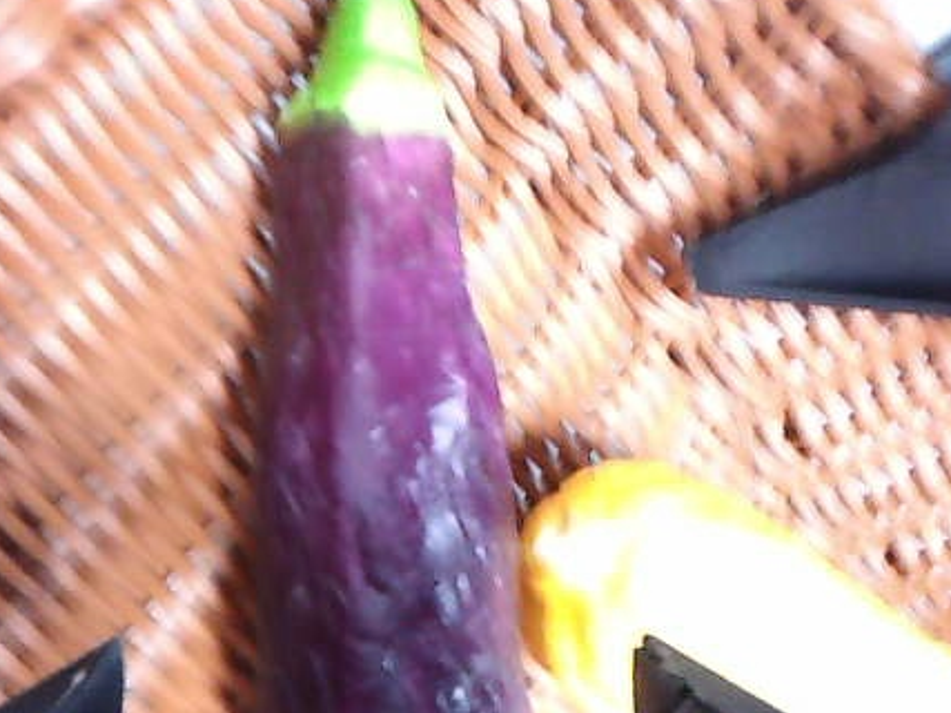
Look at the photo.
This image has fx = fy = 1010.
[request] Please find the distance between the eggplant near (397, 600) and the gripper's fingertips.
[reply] About 2.2 centimetres
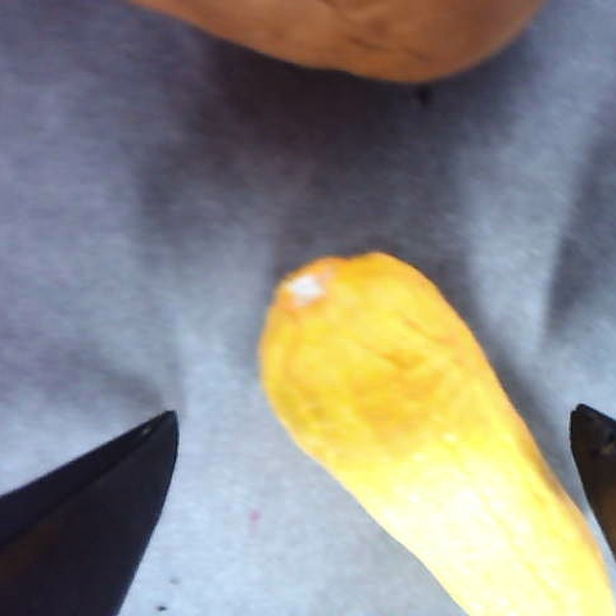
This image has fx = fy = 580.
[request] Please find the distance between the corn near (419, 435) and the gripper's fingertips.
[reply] About 3.0 centimetres
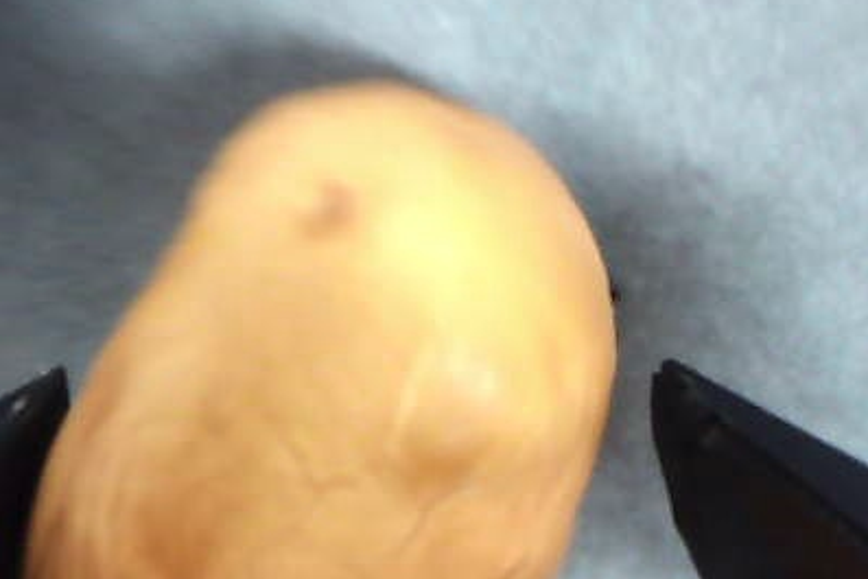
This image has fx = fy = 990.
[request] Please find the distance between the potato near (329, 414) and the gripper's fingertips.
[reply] About 3.8 centimetres
